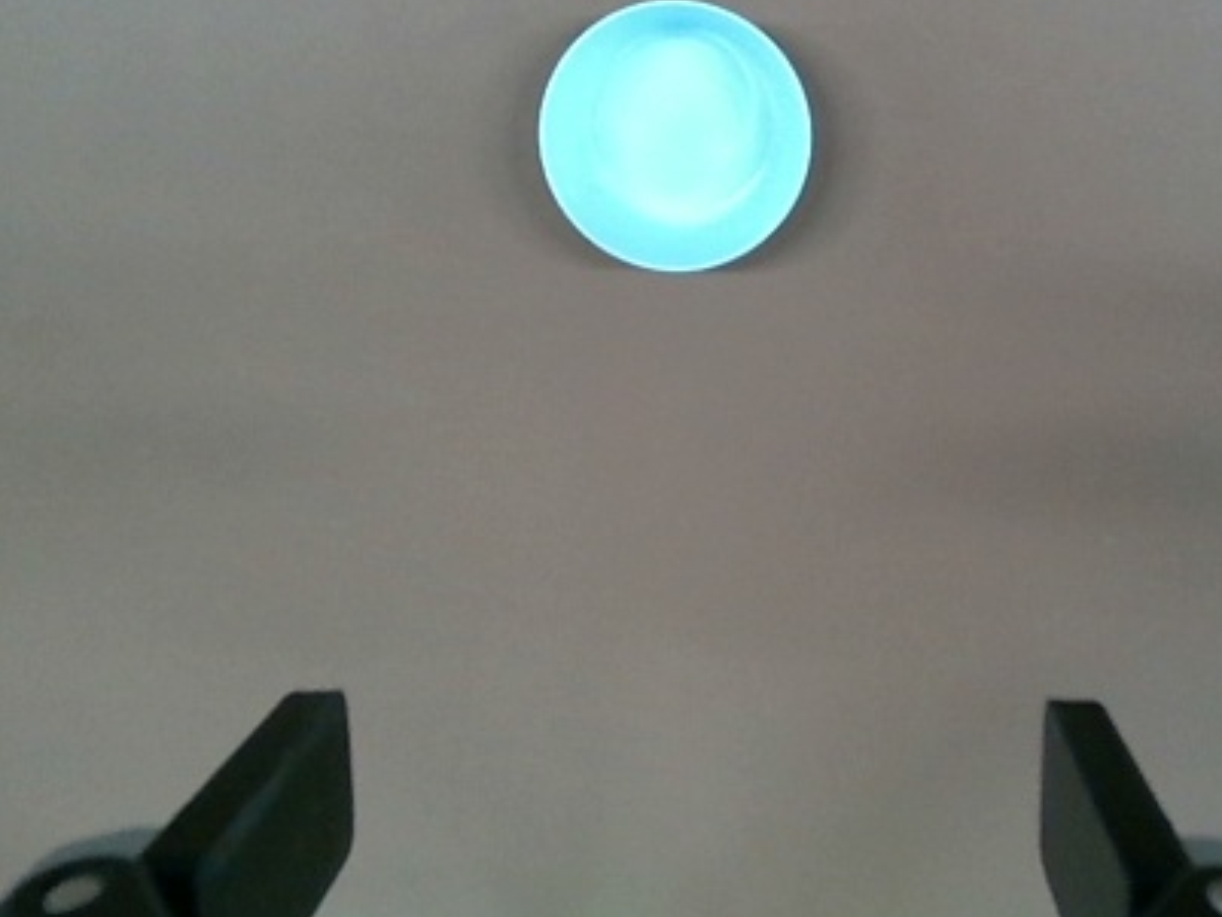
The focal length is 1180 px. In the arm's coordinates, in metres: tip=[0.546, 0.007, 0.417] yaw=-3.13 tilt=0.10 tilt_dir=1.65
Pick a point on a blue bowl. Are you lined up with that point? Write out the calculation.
Blue bowl: pixel (678, 135)
Spot straight below the gripper: (746, 245)
Error right in the image ≈ -0.031 m
Error up in the image ≈ 0.047 m
Image right, in the arm's axes = (cos(yaw), sin(yaw)) = (cos(-3.13), sin(-3.13)) = (-1.000, -0.012)
Image up, in the arm's axes = (-sin(yaw), cos(yaw)) = (0.012, -1.000)
Move = error right × image right + error up × image up = -0.031 × (-1.000, -0.012) + 0.047 × (0.012, -1.000) = (0.032, -0.047) m
Target = tip + move = (0.546, 0.007) + (0.032, -0.047) = (0.578, -0.040) m
Length of the move = √(0.032² + (-0.047)²) = 0.057 m
Lined up (within 0.02 m)? 0.057 ≥ 0.02, so no
